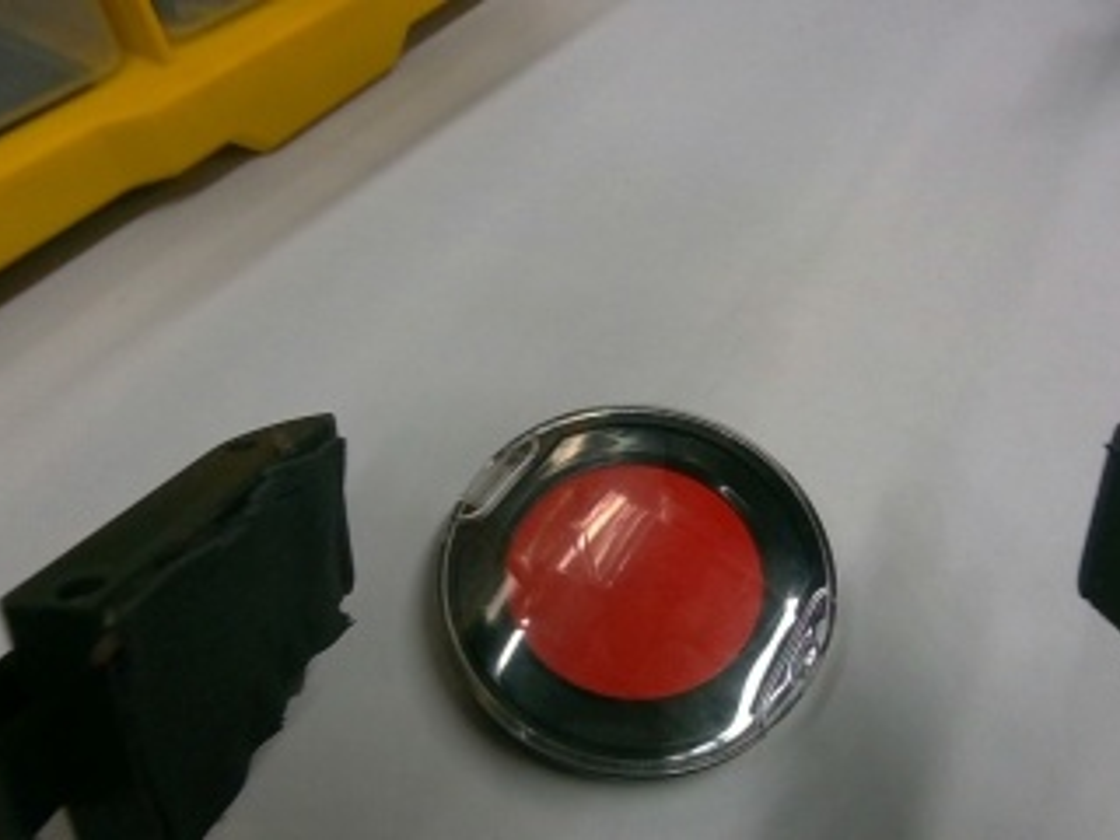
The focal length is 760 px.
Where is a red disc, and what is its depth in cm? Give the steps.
Position in the image: (635, 565)
Edges: (512, 582), (761, 582)
Apparent size = 761 - 512 = 249 px
True size: about 3.8 cm
Distance = focal length * true size / apparent size = 760 * 3.8 / 249 = 11.6 cm
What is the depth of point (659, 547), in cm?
12.0
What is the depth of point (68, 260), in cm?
15.9
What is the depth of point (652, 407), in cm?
13.7
